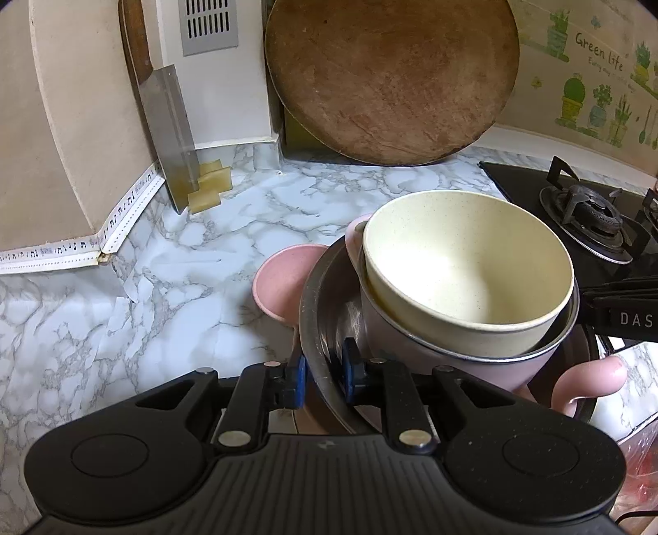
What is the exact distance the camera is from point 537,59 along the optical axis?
0.407 meters

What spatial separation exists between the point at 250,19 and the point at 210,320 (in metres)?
0.375

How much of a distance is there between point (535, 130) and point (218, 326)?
0.734 m

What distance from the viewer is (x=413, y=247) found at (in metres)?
0.175

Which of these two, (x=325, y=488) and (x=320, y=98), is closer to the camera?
(x=325, y=488)

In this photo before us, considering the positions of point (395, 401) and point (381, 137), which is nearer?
point (395, 401)

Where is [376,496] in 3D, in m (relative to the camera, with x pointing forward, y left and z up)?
(0.044, -0.009, -0.039)

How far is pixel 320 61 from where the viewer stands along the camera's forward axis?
0.336 m

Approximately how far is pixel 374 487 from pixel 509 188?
1.706 feet

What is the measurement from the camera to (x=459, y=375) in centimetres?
8.6

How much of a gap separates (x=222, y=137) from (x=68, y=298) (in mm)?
311

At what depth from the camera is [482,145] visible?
1.842 feet

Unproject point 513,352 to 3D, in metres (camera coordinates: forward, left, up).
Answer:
(0.107, -0.077, -0.032)

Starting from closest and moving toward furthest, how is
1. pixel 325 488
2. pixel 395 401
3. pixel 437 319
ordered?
pixel 325 488 → pixel 395 401 → pixel 437 319

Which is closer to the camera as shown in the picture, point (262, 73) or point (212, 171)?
point (262, 73)

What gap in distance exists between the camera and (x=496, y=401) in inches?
2.84

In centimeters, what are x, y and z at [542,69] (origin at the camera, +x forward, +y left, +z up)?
(42.0, -46.0, 43.3)

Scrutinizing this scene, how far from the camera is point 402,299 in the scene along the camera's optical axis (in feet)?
0.377

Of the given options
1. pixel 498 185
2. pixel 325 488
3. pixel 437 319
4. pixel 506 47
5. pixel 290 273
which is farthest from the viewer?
pixel 498 185

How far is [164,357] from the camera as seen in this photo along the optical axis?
0.230 metres

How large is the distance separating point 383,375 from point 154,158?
39.2cm

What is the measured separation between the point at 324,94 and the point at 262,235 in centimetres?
21.7

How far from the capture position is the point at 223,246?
33.1 cm
